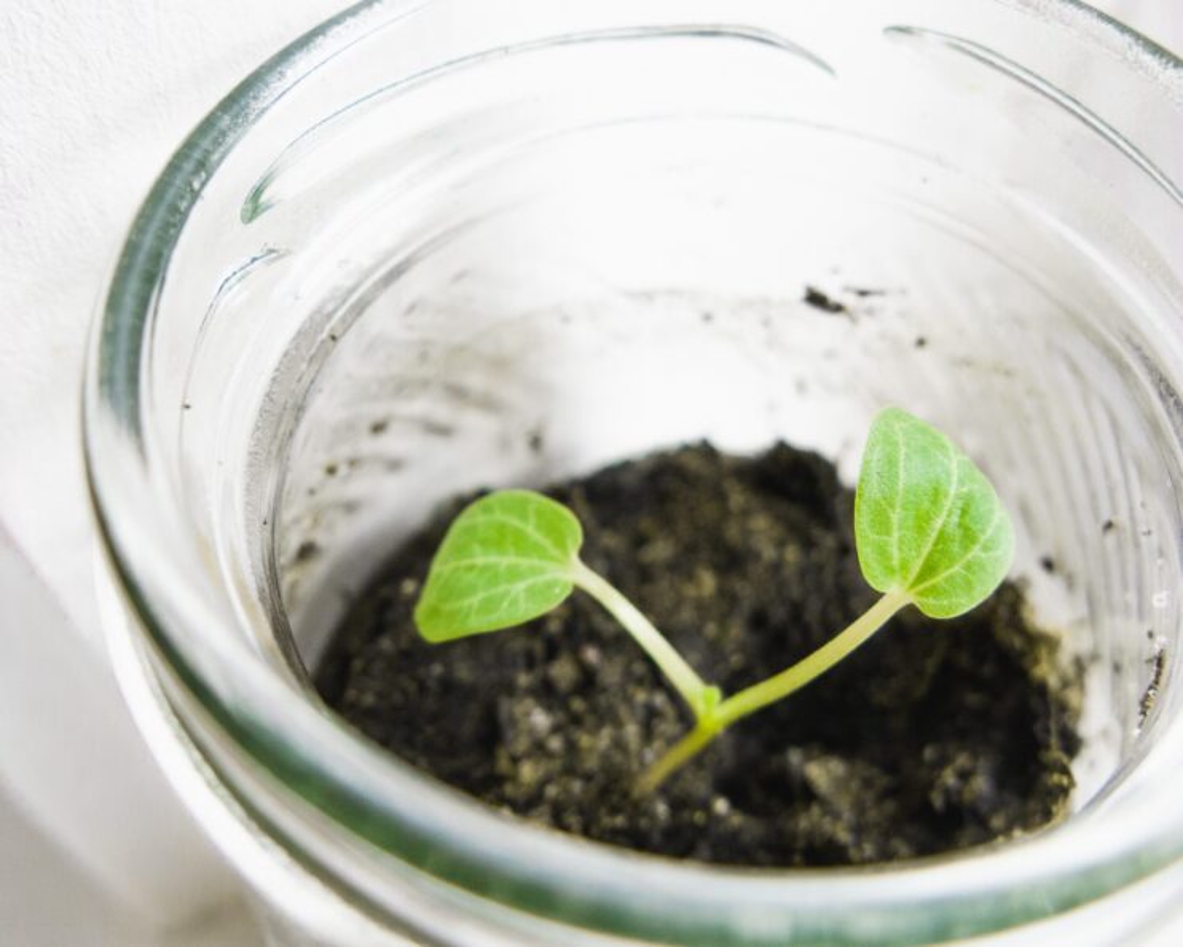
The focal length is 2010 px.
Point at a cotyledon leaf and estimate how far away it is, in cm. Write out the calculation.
Pixel: (928, 518)
Edge pixels: (880, 412), (968, 609)
Span in the image = √((968 − 880)² + (609 − 412)²) = 216 px
Physical span ≈ 1.5 cm
Depth = focal length × physical span ÷ span in the image = 2010 × 1.5 ÷ 216 = 14.0 cm
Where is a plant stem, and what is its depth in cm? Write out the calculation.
Pixel: (775, 687)
Edge pixels: (641, 780), (906, 595)
Span in the image = √((906 − 641)² + (780 − 595)²) = 323 px
Physical span ≈ 2.5 cm
Depth = focal length × physical span ÷ span in the image = 2010 × 2.5 ÷ 323 = 15.6 cm
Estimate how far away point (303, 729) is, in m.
0.114
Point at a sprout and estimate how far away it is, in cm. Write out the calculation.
Pixel: (893, 538)
Edge pixels: (415, 609), (1013, 533)
Span in the image = √((1013 − 415)² + (609 − 533)²) = 603 px
Physical span ≈ 4.5 cm
Depth = focal length × physical span ÷ span in the image = 2010 × 4.5 ÷ 603 = 15.0 cm
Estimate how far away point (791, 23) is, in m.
0.166
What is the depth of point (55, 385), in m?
0.167
